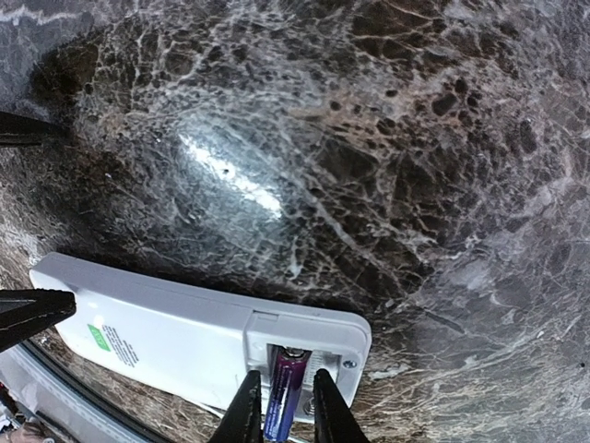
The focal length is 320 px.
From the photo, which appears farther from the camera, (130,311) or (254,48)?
(130,311)

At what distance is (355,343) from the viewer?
81 millimetres

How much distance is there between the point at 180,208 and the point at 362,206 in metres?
0.051

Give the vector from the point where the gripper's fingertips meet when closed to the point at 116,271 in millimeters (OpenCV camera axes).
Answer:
(-61, -34, 7)

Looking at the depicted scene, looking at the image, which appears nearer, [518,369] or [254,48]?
[254,48]

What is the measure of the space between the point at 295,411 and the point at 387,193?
7.6 cm

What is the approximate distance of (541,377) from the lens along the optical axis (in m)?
0.089

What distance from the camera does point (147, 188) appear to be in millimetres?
88

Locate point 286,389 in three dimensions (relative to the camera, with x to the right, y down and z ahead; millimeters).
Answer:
(0, 52, 90)

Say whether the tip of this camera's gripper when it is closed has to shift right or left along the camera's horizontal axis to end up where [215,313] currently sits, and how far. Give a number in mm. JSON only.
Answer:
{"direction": "left", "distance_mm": 21}

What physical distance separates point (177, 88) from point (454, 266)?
8.6cm

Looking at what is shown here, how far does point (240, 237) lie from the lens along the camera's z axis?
88 millimetres

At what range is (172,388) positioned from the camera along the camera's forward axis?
0.356ft

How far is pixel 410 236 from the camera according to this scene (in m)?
0.076

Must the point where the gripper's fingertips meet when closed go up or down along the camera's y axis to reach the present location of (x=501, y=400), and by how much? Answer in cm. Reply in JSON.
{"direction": "down", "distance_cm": 2.5}

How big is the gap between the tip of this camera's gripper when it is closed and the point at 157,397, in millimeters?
116

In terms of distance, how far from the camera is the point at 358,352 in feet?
0.265

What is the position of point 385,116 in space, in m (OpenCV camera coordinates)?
(0.022, -0.023, 0.064)

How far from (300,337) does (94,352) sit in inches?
3.83

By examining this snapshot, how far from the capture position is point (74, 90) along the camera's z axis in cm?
7.7

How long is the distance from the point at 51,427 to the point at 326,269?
2.139 feet

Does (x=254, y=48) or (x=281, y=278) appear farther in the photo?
(x=281, y=278)

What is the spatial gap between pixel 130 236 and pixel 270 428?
0.081 metres

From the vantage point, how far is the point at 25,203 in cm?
10.8

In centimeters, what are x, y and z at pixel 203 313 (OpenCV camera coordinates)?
(-2.4, 2.7, 8.8)
